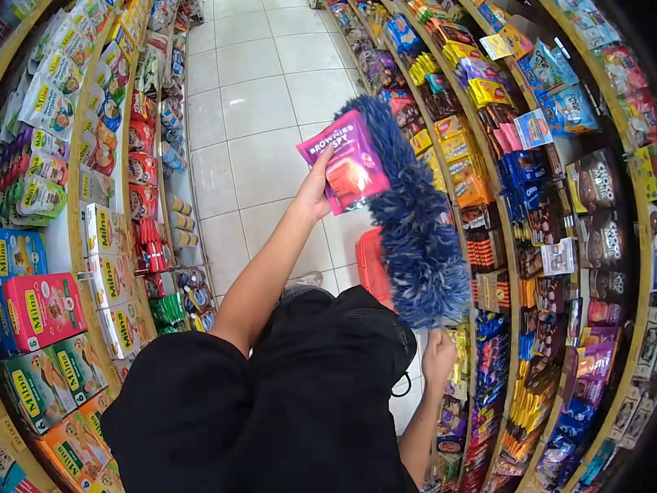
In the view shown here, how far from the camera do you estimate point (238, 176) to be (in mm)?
1182

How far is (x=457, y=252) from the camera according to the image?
37.6 cm

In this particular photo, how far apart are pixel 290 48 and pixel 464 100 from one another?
120.6 centimetres

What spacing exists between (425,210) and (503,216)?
0.504 metres

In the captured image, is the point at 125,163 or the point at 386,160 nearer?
the point at 386,160

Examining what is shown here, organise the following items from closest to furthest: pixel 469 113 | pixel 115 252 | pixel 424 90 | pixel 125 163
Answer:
1. pixel 115 252
2. pixel 125 163
3. pixel 469 113
4. pixel 424 90

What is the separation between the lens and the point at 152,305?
670 mm

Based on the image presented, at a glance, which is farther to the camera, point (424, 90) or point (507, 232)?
point (424, 90)

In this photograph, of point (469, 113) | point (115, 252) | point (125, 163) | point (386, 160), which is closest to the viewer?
point (386, 160)

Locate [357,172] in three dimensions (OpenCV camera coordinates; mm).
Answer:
(47, -115, 384)

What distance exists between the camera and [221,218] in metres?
1.161

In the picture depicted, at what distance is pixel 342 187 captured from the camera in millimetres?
392

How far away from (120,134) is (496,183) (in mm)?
1183

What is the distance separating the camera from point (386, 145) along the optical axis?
0.374 m

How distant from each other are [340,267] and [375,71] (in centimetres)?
105.6

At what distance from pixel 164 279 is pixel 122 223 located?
12.16 inches

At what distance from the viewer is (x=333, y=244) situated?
1268 mm

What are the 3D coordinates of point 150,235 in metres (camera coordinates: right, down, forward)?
(-0.554, -0.035, 0.651)

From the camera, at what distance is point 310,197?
40.4 cm

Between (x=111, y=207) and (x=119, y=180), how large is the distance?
88 millimetres

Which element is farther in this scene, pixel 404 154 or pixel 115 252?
pixel 115 252

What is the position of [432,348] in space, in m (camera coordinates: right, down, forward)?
(0.192, 0.183, 0.409)

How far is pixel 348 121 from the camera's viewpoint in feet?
1.317
